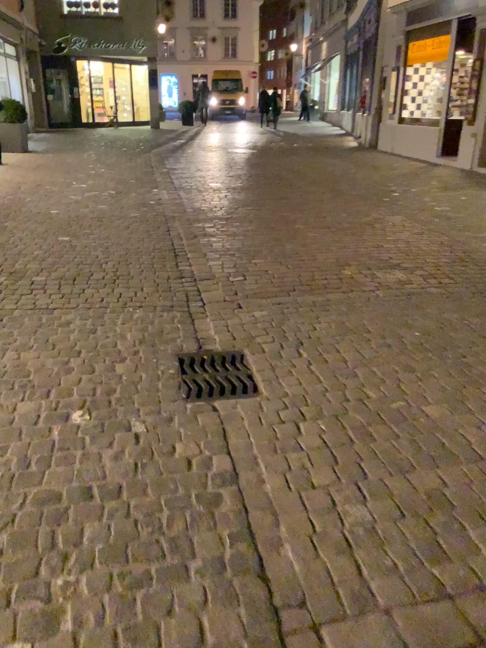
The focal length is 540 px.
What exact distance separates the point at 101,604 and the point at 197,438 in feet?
2.67

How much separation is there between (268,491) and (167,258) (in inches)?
115

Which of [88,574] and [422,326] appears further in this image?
[422,326]

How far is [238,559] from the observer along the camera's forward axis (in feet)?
5.27

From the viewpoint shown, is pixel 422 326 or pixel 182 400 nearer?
pixel 182 400

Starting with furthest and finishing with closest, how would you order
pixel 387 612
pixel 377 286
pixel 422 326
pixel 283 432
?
pixel 377 286
pixel 422 326
pixel 283 432
pixel 387 612

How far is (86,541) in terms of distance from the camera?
1634 mm

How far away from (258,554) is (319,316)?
77.2 inches

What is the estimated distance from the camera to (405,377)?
265 centimetres

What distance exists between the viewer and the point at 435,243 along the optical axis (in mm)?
4969

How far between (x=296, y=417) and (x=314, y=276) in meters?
1.98

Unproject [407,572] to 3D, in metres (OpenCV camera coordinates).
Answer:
(0.48, 0.74, 1.57)

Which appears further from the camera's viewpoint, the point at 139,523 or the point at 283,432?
the point at 283,432

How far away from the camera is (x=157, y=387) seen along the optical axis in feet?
8.35

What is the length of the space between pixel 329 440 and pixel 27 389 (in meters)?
1.37

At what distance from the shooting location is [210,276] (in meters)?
4.12

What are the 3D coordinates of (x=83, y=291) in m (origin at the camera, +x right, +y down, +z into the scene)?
(-1.10, -0.18, 3.72)

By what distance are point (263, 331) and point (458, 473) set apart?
148 centimetres

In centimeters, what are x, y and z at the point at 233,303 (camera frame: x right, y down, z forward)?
(-6, -9, 361)

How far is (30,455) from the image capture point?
2.01 meters

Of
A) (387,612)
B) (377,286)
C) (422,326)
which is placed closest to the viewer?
(387,612)

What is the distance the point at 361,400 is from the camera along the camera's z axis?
246 cm

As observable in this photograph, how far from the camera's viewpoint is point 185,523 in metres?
1.73
